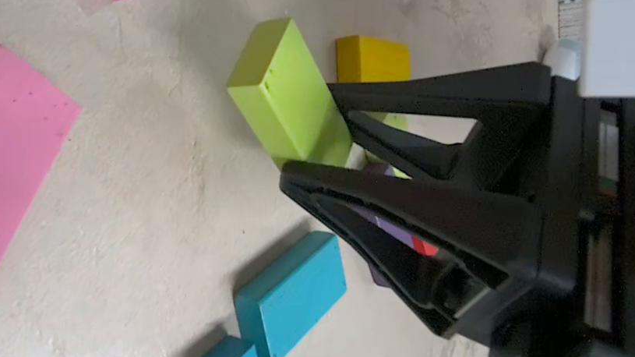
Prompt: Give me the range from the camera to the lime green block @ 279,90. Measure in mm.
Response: 175

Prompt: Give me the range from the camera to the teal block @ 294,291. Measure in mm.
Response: 217

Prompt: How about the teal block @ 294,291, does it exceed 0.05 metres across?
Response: no

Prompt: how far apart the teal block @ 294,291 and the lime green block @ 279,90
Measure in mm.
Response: 87

